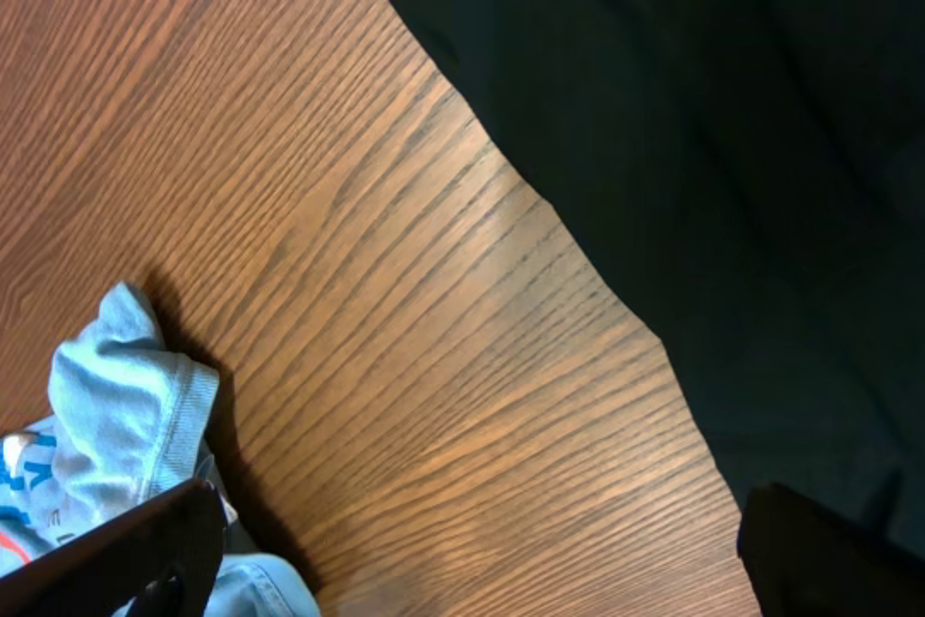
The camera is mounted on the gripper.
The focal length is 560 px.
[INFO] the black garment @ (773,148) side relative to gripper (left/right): right
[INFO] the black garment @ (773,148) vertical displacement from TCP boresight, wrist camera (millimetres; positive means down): -45
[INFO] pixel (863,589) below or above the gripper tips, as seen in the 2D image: below
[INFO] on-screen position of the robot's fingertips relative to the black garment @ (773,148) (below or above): below
